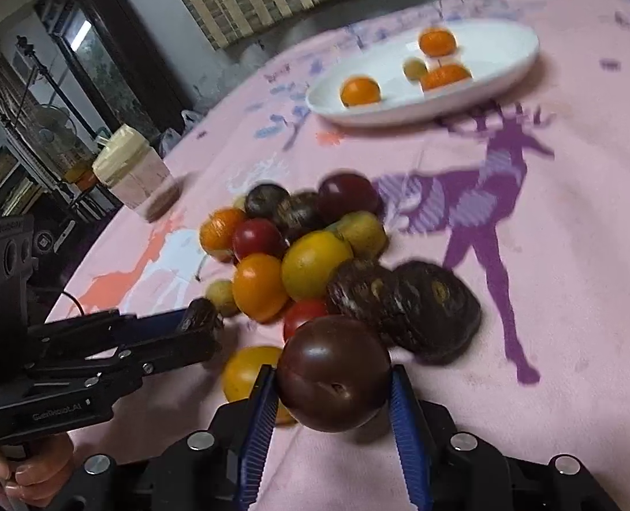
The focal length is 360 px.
- Which sits in front relative to the camera, pixel <606, 410> or pixel <419, 158>?
- pixel <606, 410>
- Does pixel <132, 74> fall at a range of less than 2.4 m from the camera? Write 1 for yes and 0 for no.
- 1
- i need the depth for the dark plum at <335, 374>
- approximately 0.104 m
